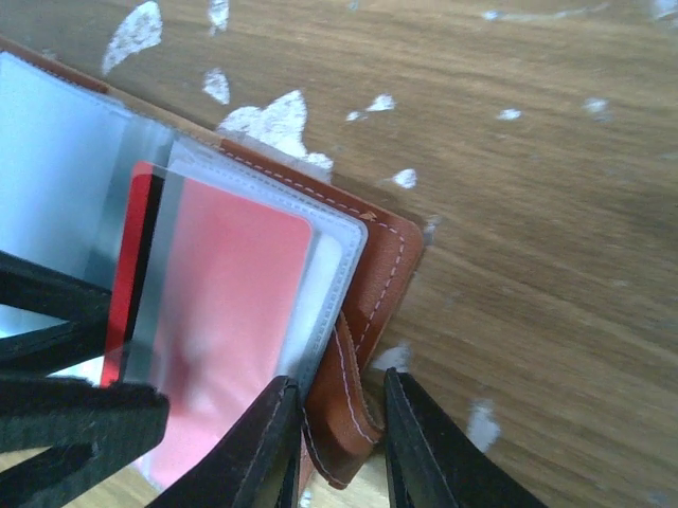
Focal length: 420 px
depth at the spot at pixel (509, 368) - 87 mm
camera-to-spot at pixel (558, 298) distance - 83 mm
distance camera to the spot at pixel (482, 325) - 89 mm
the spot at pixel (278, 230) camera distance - 90 mm
